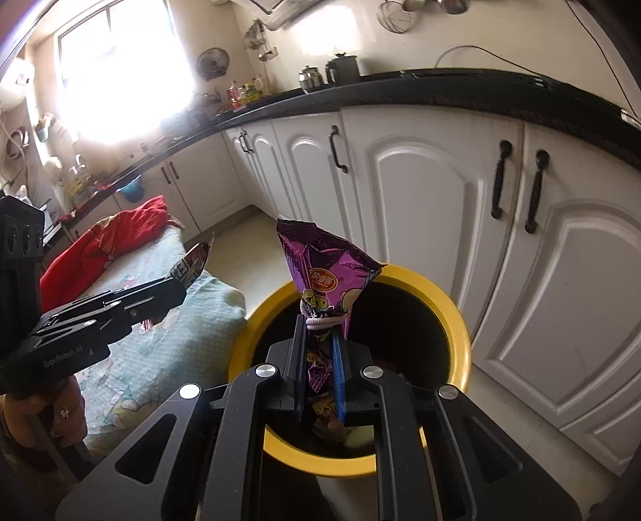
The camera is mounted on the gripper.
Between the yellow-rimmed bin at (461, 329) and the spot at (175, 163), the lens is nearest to the yellow-rimmed bin at (461, 329).
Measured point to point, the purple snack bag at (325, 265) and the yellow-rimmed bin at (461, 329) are 20 centimeters apart.
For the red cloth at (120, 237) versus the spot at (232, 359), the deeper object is the red cloth at (120, 237).
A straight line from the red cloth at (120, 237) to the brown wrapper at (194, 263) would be 57 centimeters long.
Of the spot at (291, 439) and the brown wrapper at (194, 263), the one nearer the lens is the brown wrapper at (194, 263).
